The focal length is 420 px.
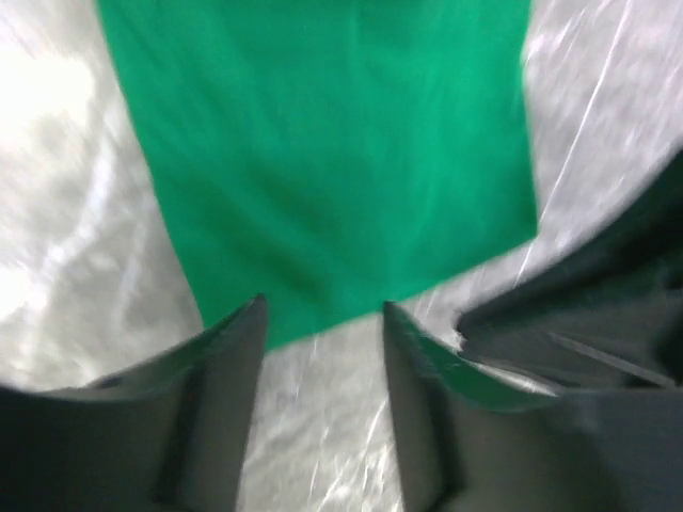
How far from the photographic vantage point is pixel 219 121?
17.7cm

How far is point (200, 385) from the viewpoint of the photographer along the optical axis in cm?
8.0

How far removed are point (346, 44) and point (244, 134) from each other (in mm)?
63

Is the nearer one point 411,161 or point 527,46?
point 411,161

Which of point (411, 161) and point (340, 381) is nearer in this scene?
point (411, 161)

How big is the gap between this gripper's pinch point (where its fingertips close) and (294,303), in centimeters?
7.6

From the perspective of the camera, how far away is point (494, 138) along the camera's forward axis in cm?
26.5

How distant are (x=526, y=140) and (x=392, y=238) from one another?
128 millimetres

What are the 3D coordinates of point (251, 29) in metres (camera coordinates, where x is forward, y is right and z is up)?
(0.171, -0.037, 0.095)

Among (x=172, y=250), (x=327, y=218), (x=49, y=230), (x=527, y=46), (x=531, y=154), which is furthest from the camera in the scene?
(x=531, y=154)

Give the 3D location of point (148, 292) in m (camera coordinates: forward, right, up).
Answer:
(0.188, -0.087, -0.015)

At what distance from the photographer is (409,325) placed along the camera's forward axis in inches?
4.55

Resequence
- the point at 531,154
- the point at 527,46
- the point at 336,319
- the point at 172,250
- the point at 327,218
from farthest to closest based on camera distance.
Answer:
the point at 531,154, the point at 527,46, the point at 336,319, the point at 327,218, the point at 172,250

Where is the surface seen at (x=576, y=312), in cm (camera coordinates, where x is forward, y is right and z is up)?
(16.0, 9.2, -2.1)

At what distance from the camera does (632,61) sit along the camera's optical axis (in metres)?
0.330

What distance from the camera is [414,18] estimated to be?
20.9 centimetres

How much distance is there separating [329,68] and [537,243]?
0.219 m

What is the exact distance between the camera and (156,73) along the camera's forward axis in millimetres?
164

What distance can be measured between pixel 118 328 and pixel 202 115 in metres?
0.100

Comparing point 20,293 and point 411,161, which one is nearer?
point 20,293

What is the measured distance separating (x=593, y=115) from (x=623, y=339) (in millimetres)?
230

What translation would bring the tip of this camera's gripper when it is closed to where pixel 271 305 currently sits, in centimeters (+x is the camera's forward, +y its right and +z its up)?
(6.6, -2.9, -0.6)

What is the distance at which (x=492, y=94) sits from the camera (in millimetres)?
255

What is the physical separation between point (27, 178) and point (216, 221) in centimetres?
7.3

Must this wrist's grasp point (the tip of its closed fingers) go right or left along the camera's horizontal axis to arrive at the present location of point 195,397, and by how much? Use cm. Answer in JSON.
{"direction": "left", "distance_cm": 2.1}

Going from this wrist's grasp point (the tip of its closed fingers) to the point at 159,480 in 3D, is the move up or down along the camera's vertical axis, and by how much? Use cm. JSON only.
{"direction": "down", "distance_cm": 1.8}

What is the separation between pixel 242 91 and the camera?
6.97 inches
